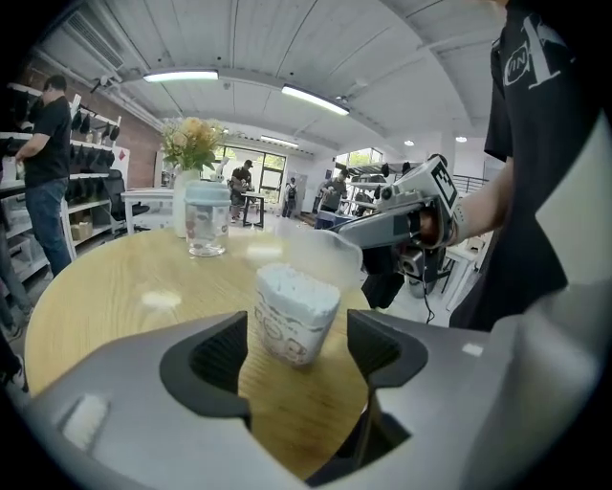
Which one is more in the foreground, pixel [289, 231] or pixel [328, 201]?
pixel [328, 201]
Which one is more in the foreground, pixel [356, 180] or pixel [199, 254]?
pixel [199, 254]
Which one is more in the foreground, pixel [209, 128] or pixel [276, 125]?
pixel [209, 128]
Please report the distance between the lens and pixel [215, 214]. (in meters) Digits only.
0.26
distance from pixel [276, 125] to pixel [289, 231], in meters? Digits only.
3.12
